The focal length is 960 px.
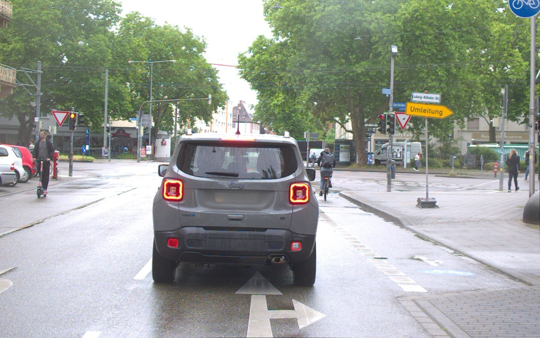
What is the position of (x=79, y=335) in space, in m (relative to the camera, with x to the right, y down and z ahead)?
(-1.54, 1.38, 7.86)

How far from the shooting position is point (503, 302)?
986cm

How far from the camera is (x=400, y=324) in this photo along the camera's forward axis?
28.2 feet

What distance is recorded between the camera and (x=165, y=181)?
395 inches

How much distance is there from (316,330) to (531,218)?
44.1 feet

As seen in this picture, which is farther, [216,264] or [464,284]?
[464,284]

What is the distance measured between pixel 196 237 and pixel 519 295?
365 centimetres

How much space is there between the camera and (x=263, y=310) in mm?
9208

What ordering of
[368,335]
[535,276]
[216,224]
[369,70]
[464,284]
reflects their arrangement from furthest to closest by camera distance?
[369,70], [535,276], [464,284], [216,224], [368,335]

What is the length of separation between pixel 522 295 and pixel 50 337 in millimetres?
5254

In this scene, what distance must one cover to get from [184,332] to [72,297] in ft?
6.46

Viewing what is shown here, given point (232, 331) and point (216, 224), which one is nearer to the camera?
point (232, 331)

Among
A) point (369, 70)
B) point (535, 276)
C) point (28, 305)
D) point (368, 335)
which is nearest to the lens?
point (368, 335)

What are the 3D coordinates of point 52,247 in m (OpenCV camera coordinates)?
(-3.22, 1.21, 14.37)

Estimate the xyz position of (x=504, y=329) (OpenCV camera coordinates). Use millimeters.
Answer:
(2070, 1428, 8440)

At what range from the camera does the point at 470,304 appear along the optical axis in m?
9.67

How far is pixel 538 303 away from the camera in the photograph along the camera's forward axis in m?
9.86

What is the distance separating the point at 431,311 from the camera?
937 cm

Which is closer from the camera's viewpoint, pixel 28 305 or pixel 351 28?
pixel 28 305

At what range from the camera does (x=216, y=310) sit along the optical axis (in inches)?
363

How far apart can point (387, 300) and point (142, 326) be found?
9.35 ft

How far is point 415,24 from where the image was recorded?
77252 mm

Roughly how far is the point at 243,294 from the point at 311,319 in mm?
1359
